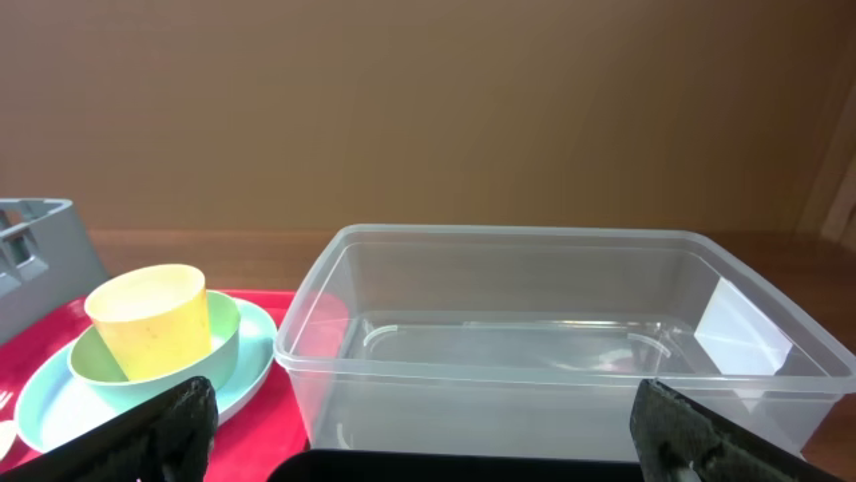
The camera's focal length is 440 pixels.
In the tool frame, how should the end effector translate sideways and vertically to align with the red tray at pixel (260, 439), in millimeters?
Move the gripper 117mm left and 185mm down.
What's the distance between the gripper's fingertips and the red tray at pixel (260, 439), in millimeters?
264mm in a straight line.
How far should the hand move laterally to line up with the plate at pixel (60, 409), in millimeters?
273mm left, roughly.
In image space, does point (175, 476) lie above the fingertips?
No.
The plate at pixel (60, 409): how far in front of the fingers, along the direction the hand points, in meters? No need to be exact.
0.17m or so.
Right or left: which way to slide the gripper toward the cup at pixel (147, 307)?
Left!
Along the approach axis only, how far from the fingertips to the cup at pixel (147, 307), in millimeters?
It's 182mm.
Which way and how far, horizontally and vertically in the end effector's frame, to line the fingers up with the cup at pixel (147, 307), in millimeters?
You'd move 195mm left and 98mm down.
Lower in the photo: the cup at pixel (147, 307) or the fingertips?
In the photo, the fingertips appear lower than the cup at pixel (147, 307).
